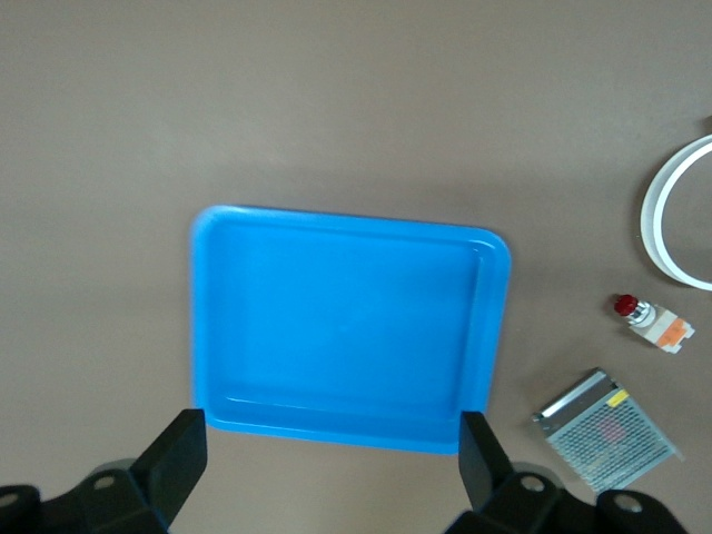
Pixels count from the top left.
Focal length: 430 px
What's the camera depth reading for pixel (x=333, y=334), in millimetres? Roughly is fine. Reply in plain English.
The range from the camera to pixel (x=333, y=334) is 500mm.
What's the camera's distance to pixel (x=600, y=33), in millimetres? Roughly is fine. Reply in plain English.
The distance between the camera and pixel (x=600, y=33) comes out to 416mm.
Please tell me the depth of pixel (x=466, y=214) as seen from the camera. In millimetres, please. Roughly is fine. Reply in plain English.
The depth at pixel (x=466, y=214) is 463mm.
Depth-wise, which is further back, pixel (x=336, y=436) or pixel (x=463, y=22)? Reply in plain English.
Out of pixel (x=336, y=436) and pixel (x=463, y=22), the one further from the camera is pixel (x=336, y=436).
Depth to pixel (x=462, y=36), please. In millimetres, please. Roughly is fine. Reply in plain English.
Measured from the camera, pixel (x=462, y=36) is 422mm away.
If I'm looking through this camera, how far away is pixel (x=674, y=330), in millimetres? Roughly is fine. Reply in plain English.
Looking through the camera, pixel (x=674, y=330) is about 455mm away.
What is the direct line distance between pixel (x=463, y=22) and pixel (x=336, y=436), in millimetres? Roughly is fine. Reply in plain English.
Pixel (x=463, y=22) and pixel (x=336, y=436) sit about 464mm from each other.
